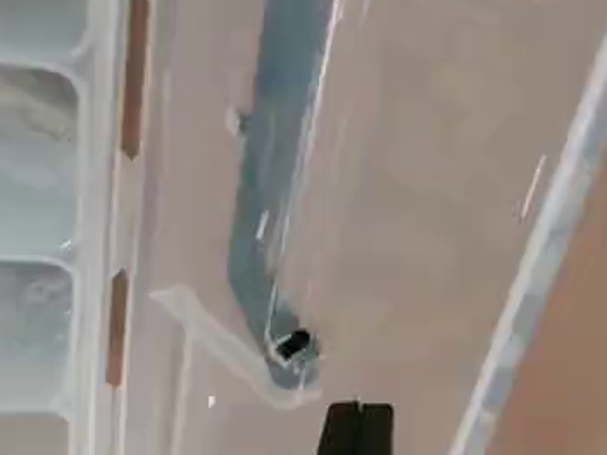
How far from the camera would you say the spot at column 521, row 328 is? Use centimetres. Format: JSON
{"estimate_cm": 32.6}

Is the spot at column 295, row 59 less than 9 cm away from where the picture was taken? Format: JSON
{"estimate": false}

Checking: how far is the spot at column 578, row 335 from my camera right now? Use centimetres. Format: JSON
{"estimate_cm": 38.0}

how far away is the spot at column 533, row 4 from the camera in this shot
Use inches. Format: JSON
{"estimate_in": 8.7}

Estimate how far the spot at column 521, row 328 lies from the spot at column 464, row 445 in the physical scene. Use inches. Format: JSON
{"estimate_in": 2.5}

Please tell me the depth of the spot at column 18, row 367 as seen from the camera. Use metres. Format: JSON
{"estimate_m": 0.220}

